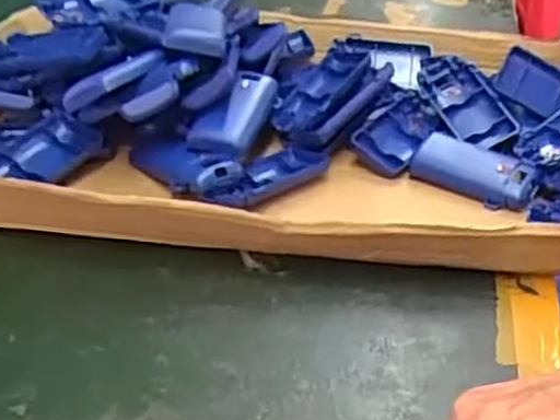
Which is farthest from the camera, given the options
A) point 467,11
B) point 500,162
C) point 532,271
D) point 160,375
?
point 467,11

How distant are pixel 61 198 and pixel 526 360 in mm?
287

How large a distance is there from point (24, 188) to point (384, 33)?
0.372 meters

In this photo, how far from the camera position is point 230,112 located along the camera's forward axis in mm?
579

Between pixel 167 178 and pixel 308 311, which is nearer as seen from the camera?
pixel 308 311

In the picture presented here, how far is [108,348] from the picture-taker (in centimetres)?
44.7

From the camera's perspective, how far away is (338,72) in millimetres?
633

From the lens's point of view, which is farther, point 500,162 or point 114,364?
point 500,162

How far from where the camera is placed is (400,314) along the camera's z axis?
0.453 m

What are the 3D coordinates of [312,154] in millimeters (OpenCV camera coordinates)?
(25, -40, 589)

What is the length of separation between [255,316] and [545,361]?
168mm

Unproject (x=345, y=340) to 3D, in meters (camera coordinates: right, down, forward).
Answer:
(0.036, 0.073, 0.437)

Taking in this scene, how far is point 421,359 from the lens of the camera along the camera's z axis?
1.386 ft

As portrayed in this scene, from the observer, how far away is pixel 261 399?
407 millimetres

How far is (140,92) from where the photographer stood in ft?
1.873

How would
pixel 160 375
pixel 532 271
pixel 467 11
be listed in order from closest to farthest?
pixel 160 375 → pixel 532 271 → pixel 467 11

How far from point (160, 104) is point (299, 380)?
9.22 inches

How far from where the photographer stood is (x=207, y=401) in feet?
1.333

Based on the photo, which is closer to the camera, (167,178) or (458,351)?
(458,351)

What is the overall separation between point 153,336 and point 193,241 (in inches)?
3.23

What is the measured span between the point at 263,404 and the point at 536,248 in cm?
18.9

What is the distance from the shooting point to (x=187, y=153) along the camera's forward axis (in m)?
0.564

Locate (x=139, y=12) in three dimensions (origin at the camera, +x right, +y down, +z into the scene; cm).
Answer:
(-10.8, -15.5, 66.3)
